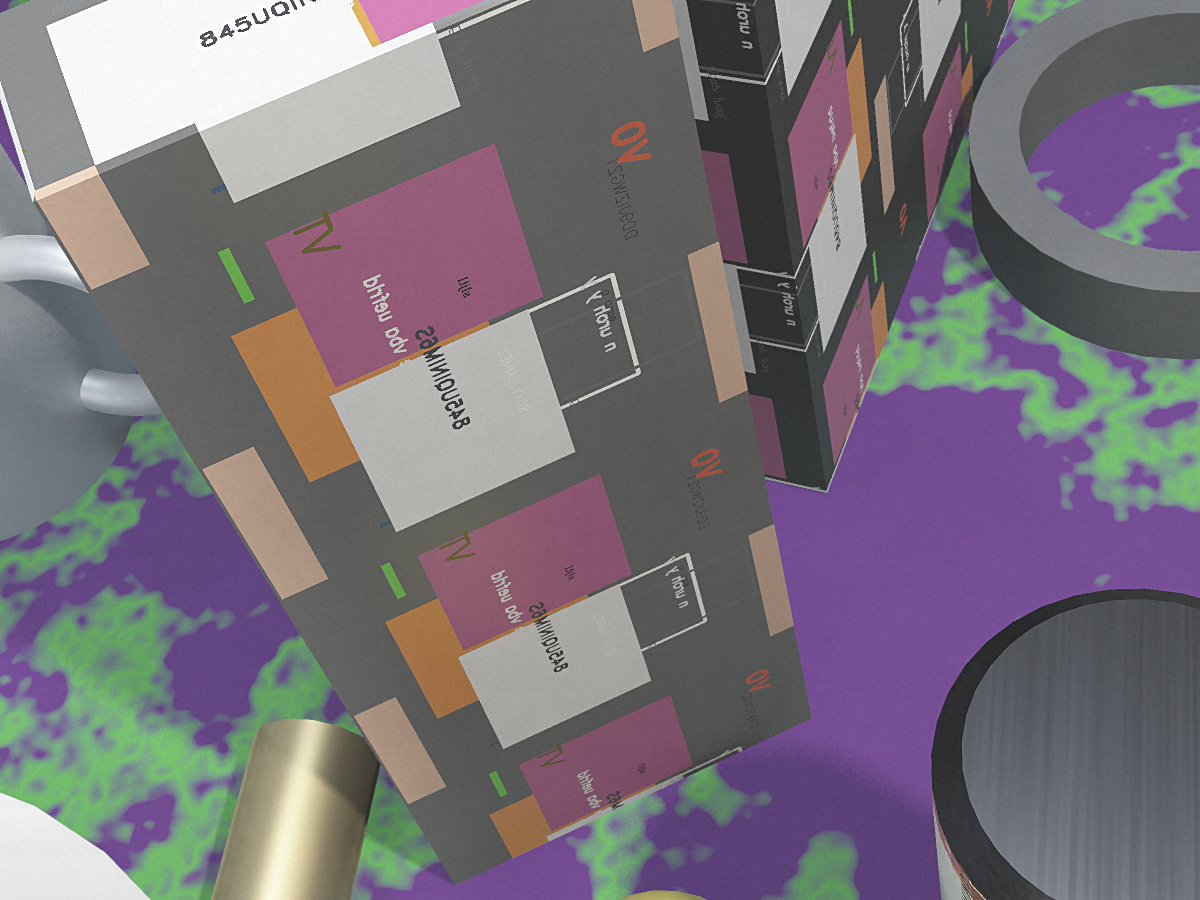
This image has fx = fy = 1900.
Q1. Tell me which of pixel (688, 43) and the mug at (53, 372) is more distant from the lens.
A1. mug at (53, 372)

Q2. how far is it the mug at (53, 372) to pixel (708, 507)
[m]
A2. 0.190

Q3. Tell me the distance from the camera to pixel (386, 607). [m]
A3. 0.309

Q4. Estimate the distance between the camera and pixel (708, 507). [m]
A4. 0.323

Q5. What's the distance from my viewpoint to pixel (491, 830) (m)?
A5. 0.377

Q6. Is pixel (210, 344) farther from the camera than pixel (874, 621), or is it the other way around?
A6. pixel (874, 621)

Q7. Checking: how far is pixel (289, 291) from my camera right now (m)?
A7. 0.249

Q8. If I drew a straight line from pixel (491, 830) to pixel (210, 344), how long would it be (m)?
A8. 0.158

